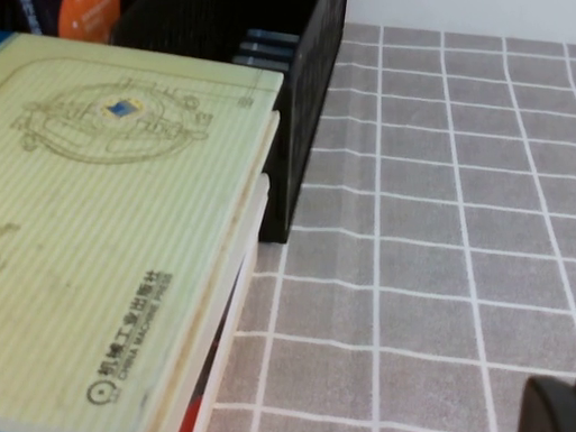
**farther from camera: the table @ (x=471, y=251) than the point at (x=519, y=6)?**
No

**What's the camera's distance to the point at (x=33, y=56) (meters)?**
The depth is 0.278 m.

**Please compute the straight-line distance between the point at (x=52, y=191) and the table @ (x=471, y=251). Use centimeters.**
The distance is about 23.4 cm.

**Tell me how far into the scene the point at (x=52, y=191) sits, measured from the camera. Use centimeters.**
21.6 cm from the camera.

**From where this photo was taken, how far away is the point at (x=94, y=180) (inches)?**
Roughly 8.8 in from the viewpoint.

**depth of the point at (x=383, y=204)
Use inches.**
About 15.6 in from the camera.

